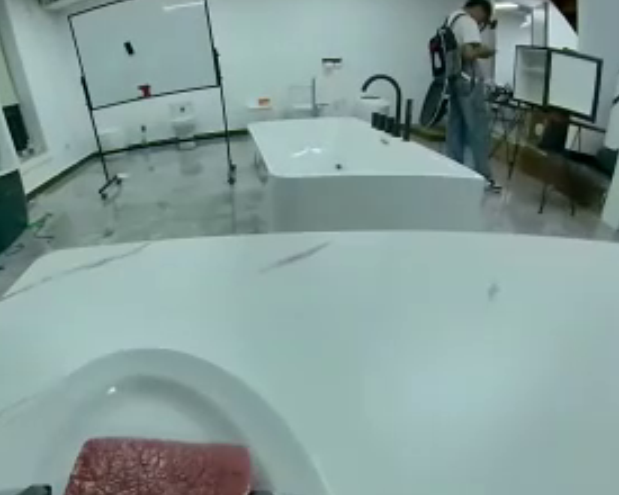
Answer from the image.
Query: which of the plate near (160, 370) and the spot at (19, 34) does the camera see from farther away
Result: the spot at (19, 34)
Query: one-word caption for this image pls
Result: Showroom
Query: Compute the depth of the spot at (291, 210) in camera coordinates. Give it in m. Round it.
Result: 1.3 meters from the camera.
Query: From the camera, how far is the spot at (408, 158) (m)? Round it.
Result: 1.7 meters.
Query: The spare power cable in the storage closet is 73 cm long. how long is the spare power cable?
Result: The spare power cable is 73 cm long.
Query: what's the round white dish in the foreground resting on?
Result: It's resting on a white countertop with grey veining.
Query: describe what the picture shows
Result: A slab of red meat sits on a white plate on a marble-look counter, with a bathtub, a whiteboard and a person wearing a backpack in the room behind.
